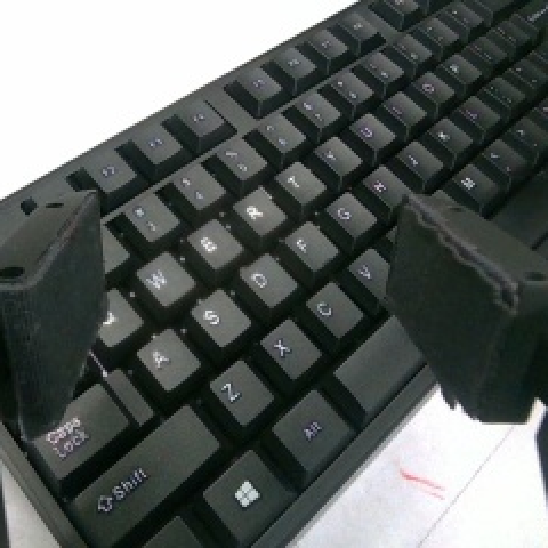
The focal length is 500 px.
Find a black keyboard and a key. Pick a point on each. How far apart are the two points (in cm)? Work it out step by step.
Black keyboard: at (256, 377), depth: about 13.5 cm
Key: at (144, 482), depth: about 12.0 cm
Gap across the image: about 3.6 cm
Depth gap = 13.5 - 12.0 = 1.5 cm
Total distance = sqrt(gap across the image^2 + depth gap^2) = sqrt(3.6^2 + 1.5^2) = 3.9 cm
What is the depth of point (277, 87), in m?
0.181
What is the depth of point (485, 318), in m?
0.077
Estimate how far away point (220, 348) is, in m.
0.136
